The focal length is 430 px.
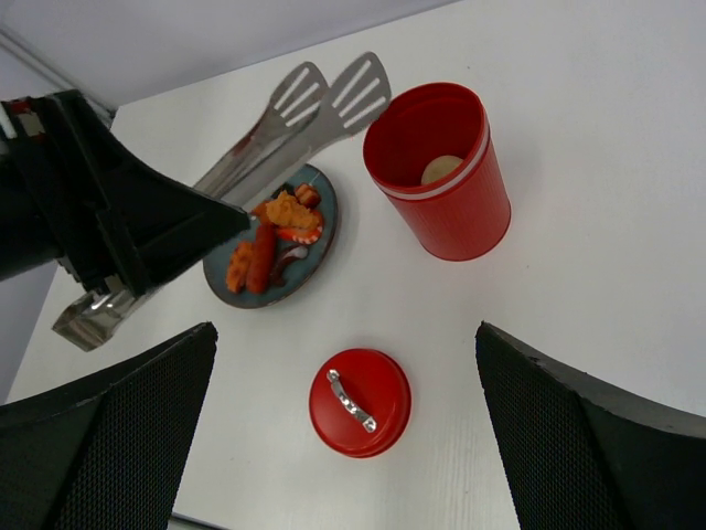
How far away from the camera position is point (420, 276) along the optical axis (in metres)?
0.472

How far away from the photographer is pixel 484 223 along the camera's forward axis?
40.4 centimetres

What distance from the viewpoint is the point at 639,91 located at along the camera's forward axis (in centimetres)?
44.3

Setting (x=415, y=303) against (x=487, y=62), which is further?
(x=487, y=62)

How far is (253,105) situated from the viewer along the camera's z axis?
2.366 feet

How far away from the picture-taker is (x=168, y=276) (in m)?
0.231

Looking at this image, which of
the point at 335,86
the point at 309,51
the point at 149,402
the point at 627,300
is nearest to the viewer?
the point at 149,402

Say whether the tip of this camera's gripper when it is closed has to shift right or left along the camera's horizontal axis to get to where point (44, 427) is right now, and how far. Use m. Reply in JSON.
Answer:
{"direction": "left", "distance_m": 0.044}

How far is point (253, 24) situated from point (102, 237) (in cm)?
64.1

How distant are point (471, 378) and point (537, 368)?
327 millimetres

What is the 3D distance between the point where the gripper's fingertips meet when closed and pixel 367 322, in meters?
0.334

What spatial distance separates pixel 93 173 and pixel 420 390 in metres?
0.340

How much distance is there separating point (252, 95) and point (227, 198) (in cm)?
52.4

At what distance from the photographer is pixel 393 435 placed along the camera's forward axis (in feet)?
1.341

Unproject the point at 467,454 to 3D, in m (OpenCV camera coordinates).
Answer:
(0.103, 0.167, 0.388)

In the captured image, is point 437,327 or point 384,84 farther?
point 437,327

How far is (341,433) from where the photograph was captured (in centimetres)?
42.3

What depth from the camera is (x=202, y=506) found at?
0.485 metres

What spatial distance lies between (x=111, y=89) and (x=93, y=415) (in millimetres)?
1018

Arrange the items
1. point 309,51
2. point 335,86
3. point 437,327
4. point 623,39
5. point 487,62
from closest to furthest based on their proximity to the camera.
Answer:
point 335,86 → point 437,327 → point 623,39 → point 487,62 → point 309,51

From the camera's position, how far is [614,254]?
396 mm

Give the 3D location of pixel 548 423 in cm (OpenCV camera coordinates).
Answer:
(4.3, 3.4, 9.4)

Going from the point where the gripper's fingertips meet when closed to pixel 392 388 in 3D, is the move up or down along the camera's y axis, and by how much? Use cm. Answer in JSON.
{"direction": "down", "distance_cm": 9.5}

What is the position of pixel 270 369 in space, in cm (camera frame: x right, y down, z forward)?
(-9.7, 11.9, 51.2)

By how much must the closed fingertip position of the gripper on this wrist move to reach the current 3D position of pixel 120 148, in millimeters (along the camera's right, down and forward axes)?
(-105, -76, 52)

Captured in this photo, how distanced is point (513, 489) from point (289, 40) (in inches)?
30.72

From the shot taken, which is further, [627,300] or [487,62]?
[487,62]
